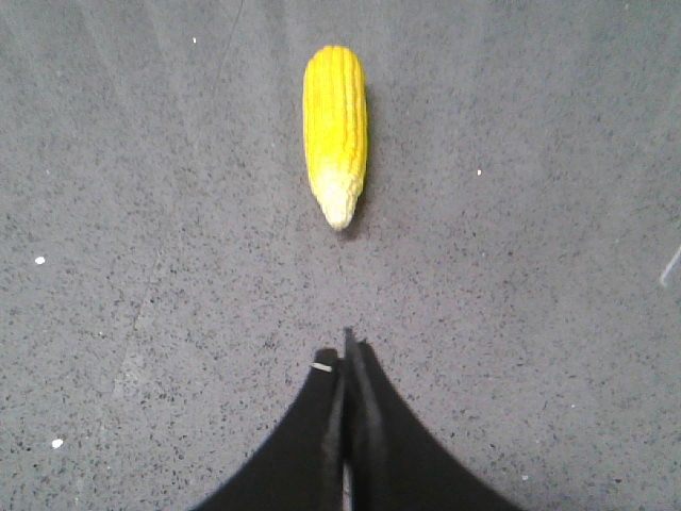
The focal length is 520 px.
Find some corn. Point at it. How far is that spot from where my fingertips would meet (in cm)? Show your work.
Where the fingertips would meet: pixel (350, 386), depth ≈ 11.7 cm
Corn: pixel (334, 100), depth ≈ 39.0 cm
Forward = object depth − fingertip depth = 39.0 − 11.7 = 27.3 cm
Right of the fingertips ≈ -0.5 cm
Down from the fingertips ≈ -13.8 cm
Straight-line distance = √(forward² + right² + down²) = √(27.3² + (-0.5)² + (-13.8)²) = 30.6 cm
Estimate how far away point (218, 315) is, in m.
0.325
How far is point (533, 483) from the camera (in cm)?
25.9
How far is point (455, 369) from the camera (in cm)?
29.9
